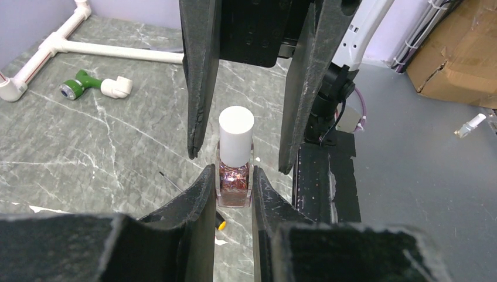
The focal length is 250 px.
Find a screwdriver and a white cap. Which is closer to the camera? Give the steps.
Screwdriver: at (221, 221), depth ≈ 40.5 cm
White cap: at (235, 117), depth ≈ 11.0 cm
Compare the depths: 11.0 < 40.5
Closer to the camera: white cap
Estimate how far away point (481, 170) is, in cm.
55.6
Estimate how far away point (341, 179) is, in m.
0.50
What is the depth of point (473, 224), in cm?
47.2
